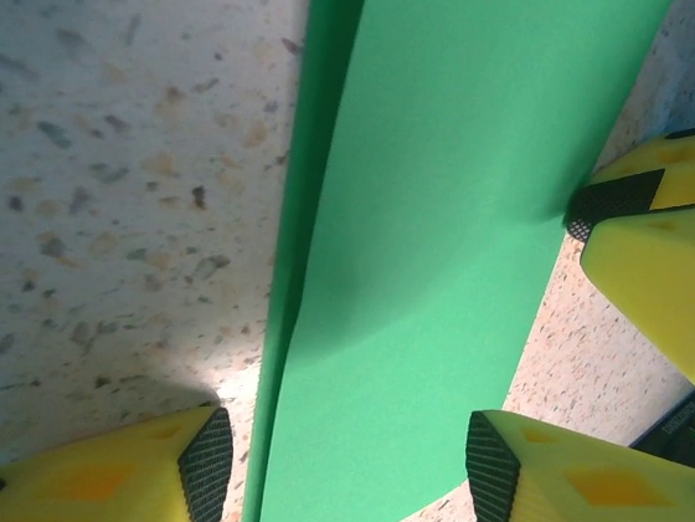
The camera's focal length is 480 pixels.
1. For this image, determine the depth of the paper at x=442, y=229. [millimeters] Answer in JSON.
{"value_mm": 106}
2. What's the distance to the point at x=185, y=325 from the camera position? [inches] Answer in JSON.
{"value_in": 3.1}
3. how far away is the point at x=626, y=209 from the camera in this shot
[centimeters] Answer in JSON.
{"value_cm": 13.1}
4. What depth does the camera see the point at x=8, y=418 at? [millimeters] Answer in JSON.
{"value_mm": 68}
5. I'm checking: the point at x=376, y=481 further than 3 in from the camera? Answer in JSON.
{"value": true}
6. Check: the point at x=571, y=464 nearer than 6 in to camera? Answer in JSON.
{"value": true}
